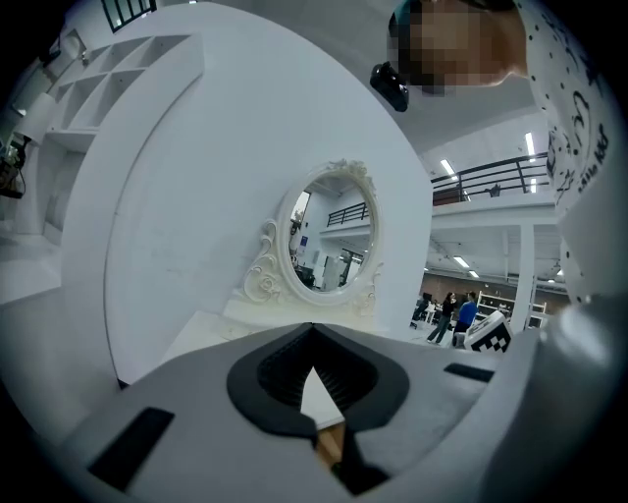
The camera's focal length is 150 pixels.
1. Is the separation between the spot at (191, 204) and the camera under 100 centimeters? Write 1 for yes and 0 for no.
1
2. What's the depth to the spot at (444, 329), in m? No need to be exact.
3.16 meters
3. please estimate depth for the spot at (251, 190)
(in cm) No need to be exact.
54 centimeters
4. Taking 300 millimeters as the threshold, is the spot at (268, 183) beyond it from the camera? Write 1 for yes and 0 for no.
1
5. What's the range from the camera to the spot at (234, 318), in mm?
397 millimeters
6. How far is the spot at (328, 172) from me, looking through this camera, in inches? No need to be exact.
24 inches
